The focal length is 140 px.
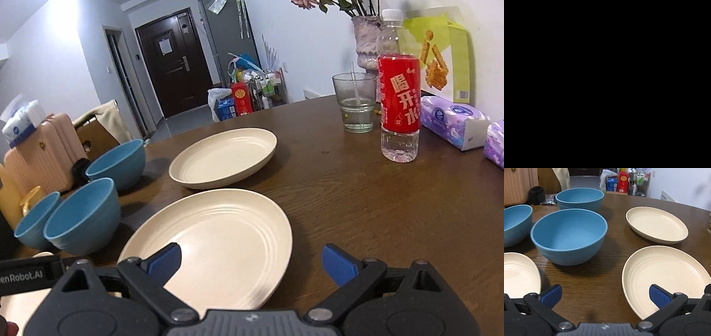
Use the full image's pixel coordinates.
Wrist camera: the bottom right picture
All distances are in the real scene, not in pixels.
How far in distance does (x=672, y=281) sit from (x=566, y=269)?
21.6cm

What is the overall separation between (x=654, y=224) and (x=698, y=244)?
0.162m

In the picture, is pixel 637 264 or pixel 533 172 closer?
pixel 637 264

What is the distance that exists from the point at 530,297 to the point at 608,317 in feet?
0.483

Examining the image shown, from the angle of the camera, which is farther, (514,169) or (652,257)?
(514,169)

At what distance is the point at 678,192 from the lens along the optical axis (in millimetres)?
1072

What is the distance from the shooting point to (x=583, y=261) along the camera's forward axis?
246 mm

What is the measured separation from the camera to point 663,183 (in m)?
1.368

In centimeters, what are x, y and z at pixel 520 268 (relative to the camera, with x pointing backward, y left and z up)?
(-23.9, 17.8, -3.4)

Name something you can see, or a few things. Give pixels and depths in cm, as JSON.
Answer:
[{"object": "brown table", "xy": [616, 224], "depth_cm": 40.3}]

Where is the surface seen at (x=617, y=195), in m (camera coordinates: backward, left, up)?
(-0.603, -0.045, 0.266)

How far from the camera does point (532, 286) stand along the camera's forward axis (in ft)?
0.704

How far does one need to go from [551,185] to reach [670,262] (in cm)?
73.9

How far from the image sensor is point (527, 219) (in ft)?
0.912

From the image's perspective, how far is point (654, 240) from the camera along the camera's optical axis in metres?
0.330

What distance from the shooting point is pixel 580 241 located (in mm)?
312

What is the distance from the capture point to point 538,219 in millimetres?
409

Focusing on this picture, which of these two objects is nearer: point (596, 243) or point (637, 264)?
point (596, 243)
